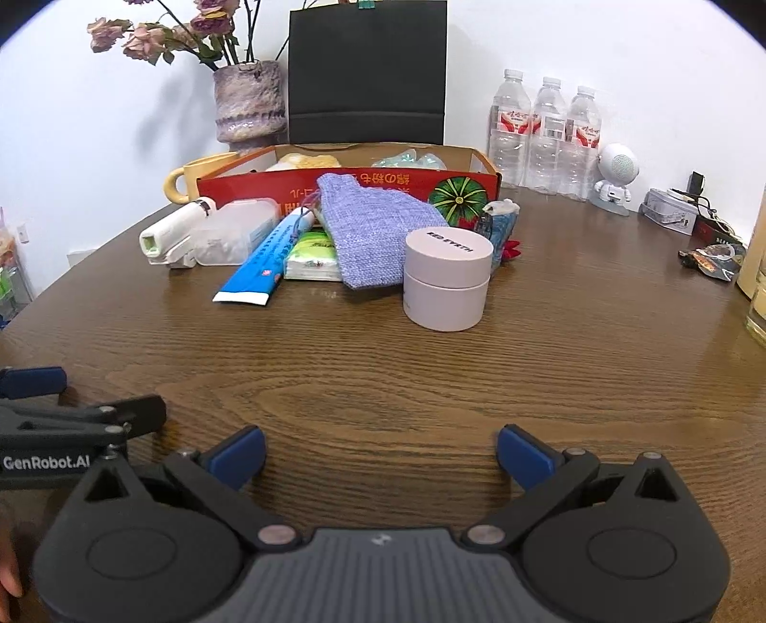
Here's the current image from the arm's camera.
Operator: Which direction should a lid resting on the pink jar at column 447, row 282 be shifted in the image to cover the white dispenser at column 167, row 235 instead, left or right?
A: left
B: right
Robot: A
Operator: Is pulling the white dispenser at column 167, row 235 to the left in the photo a way to move it away from the green tissue pack at column 310, row 254?
A: no
B: yes
Robot: B
Operator: Would the part of the red cardboard box at column 268, row 190 survive a crop that discards the left half of the image?
A: yes
B: no
Robot: B
